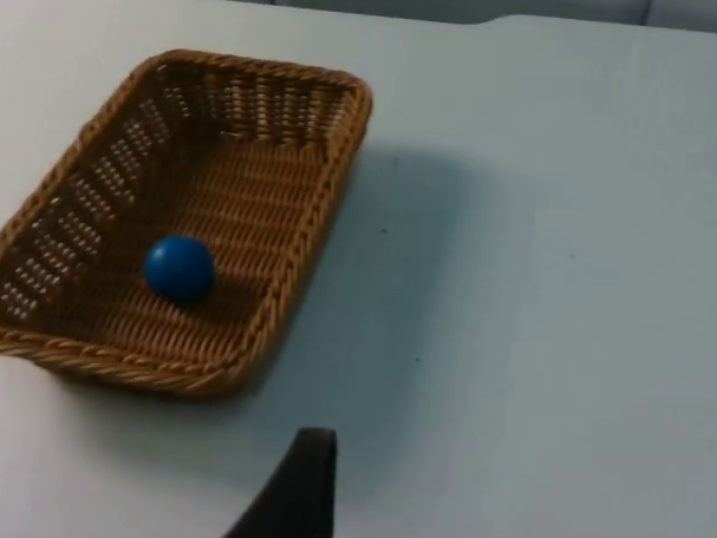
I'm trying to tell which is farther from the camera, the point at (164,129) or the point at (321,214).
the point at (164,129)

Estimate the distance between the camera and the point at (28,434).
43 cm

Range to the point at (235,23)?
72 cm

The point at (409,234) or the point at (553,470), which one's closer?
the point at (553,470)

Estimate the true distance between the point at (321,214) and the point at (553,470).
21 cm

